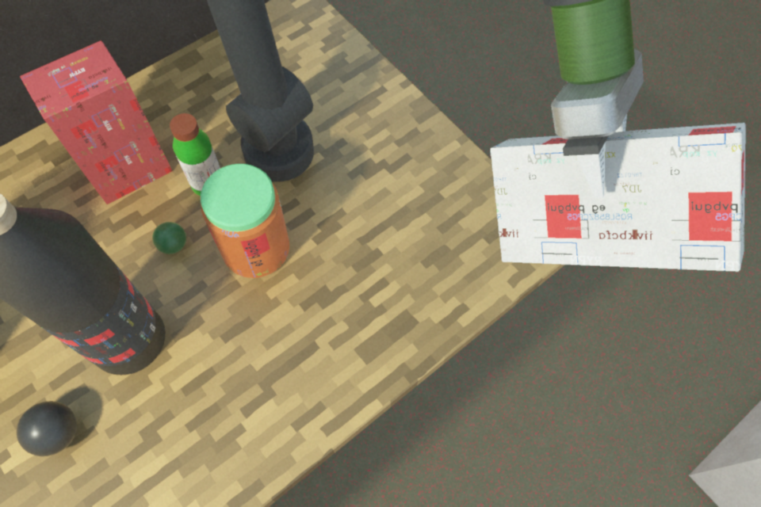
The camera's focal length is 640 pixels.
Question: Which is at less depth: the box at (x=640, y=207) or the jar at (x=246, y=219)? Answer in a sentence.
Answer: Checking the box at (x=640, y=207) against the jar at (x=246, y=219), the one with less depth is the box.

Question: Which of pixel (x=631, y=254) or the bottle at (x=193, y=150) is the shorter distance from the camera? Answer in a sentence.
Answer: Between pixel (x=631, y=254) and the bottle at (x=193, y=150), the one closer to the camera is pixel (x=631, y=254).

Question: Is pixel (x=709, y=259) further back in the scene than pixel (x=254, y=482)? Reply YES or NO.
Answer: NO.

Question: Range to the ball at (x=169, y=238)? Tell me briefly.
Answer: The ball at (x=169, y=238) sits 0.761 m from the camera.

